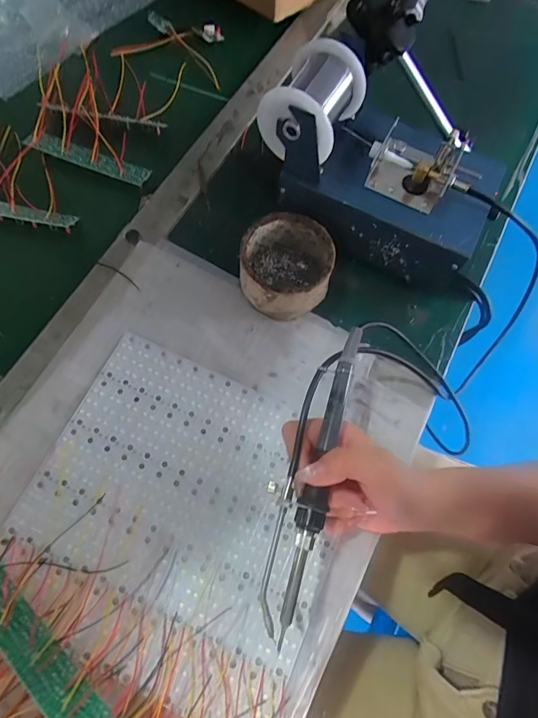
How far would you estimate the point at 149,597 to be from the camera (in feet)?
1.046

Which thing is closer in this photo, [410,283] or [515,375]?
[410,283]

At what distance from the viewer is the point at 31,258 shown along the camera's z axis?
0.504m

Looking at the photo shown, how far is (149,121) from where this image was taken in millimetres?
460

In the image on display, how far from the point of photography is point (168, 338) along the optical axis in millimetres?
387

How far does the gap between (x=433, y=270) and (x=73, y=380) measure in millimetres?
337

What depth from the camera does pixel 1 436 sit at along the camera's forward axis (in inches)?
13.77

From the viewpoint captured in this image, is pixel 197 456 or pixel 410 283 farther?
pixel 410 283

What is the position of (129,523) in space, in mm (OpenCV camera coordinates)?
(-109, 128, 335)

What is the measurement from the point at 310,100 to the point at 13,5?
0.471 m

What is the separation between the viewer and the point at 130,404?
1.200ft

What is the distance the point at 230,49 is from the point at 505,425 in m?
1.534

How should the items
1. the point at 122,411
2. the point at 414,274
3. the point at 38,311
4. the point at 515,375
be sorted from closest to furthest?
the point at 122,411, the point at 414,274, the point at 38,311, the point at 515,375

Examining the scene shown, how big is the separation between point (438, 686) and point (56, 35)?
79.3 cm

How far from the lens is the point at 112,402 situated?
36.5 cm

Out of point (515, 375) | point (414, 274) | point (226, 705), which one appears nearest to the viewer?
point (226, 705)

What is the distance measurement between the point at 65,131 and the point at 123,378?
0.927 ft

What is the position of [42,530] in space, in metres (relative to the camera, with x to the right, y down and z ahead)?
(-0.174, 0.132, 0.329)

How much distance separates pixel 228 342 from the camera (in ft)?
1.272

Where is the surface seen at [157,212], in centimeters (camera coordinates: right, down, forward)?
(-11.3, -15.0, 43.6)

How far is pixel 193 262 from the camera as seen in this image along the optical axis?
417mm

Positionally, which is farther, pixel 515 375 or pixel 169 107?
pixel 515 375

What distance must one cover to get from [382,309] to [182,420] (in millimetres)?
219
